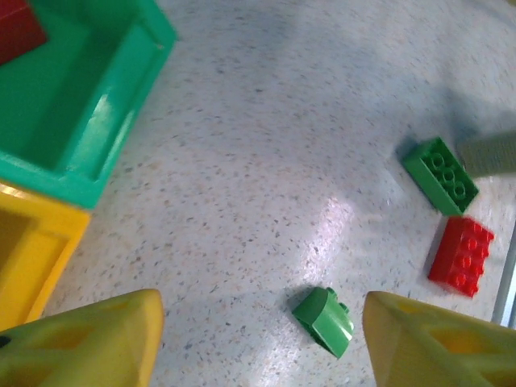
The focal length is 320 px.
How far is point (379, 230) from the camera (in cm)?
26.2
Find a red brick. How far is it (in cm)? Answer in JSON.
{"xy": [460, 255], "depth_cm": 26.2}
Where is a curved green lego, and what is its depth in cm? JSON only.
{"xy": [326, 320], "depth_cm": 20.8}
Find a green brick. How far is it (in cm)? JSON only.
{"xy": [441, 174], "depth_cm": 26.3}
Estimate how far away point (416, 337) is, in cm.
6.4
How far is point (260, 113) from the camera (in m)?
0.240
